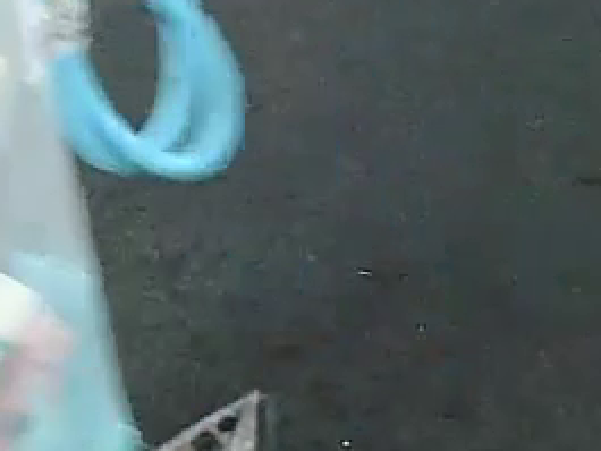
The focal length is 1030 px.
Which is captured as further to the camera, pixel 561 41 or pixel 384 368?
pixel 561 41

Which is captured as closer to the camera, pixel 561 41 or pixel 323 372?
pixel 323 372

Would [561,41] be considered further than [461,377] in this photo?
Yes

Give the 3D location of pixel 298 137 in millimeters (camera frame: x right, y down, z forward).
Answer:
(-1, -29, 342)

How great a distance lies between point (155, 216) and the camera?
1.050 feet

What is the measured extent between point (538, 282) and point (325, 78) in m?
0.109

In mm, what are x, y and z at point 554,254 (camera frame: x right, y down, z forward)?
(78, 9, 310)

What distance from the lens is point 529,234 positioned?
31.5cm

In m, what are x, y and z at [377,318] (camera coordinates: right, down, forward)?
(0.022, 0.027, 0.295)

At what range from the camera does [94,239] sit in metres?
0.316

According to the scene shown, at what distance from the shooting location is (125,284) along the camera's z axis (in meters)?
0.303

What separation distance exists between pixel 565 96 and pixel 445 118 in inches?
1.74

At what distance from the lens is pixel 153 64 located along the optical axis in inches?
14.37

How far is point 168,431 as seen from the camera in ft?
0.892

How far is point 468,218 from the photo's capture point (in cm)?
31.9

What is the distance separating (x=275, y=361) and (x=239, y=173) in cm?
7.3

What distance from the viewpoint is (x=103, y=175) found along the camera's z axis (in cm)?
33.2

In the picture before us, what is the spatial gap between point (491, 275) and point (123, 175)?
12.1 cm

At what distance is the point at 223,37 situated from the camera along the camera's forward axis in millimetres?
376

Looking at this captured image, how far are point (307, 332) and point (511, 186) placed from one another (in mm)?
86

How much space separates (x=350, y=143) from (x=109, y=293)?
94 mm
